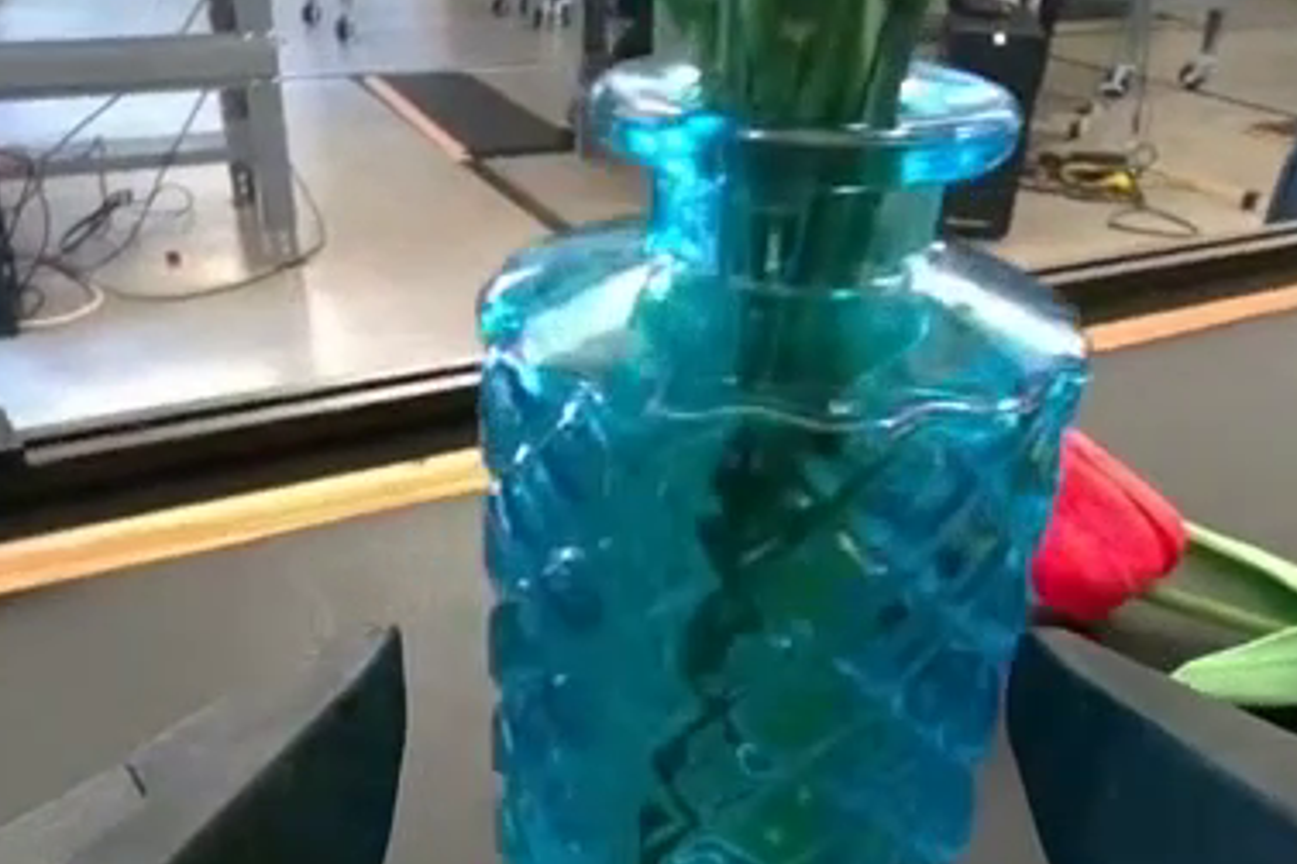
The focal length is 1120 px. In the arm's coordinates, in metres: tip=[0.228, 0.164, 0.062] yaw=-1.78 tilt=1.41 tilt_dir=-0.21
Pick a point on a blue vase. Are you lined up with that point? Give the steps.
Blue vase: pixel (758, 566)
Where the gripper would land, going straight down: (722, 685)
Error right in the image: about 0.002 m
Error up in the image: about -0.008 m (as if seen from straight overhead; perspective puts the point's pixel above the landing spot)
Image right, in the arm's axes = (cos(yaw), sin(yaw)) = (cos(-1.78), sin(-1.78)) = (-0.208, -0.978)
Image up, in the arm's axes = (-sin(yaw), cos(yaw)) = (0.978, -0.208)
Move = error right * image right + error up * image up = 0.002 * (-0.208, -0.978) + (-0.008) * (0.978, -0.208) = (-0.008, 0.000) m
New position = tip + move = (0.228, 0.164) + (-0.008, 0.000) = (0.220, 0.164) m
Length of the move = sqrt((-0.008)^2 + 0.000^2) = 0.008 m
Lined up (within 0.02 m)? 0.008 < 0.02, so yes
